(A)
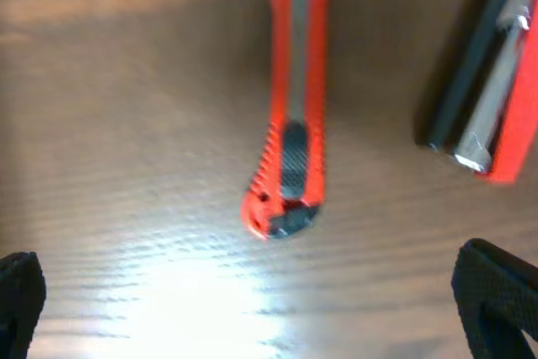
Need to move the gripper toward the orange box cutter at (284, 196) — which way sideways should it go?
Right.
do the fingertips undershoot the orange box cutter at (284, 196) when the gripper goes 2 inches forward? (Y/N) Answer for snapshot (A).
Y.
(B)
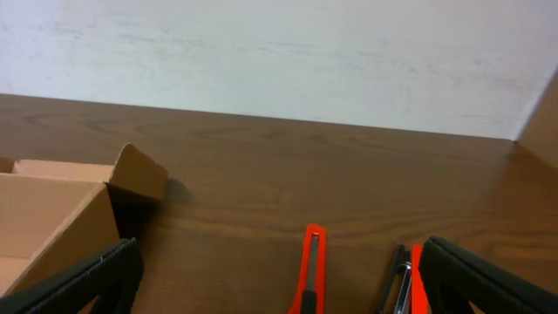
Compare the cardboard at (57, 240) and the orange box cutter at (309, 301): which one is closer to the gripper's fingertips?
The cardboard.
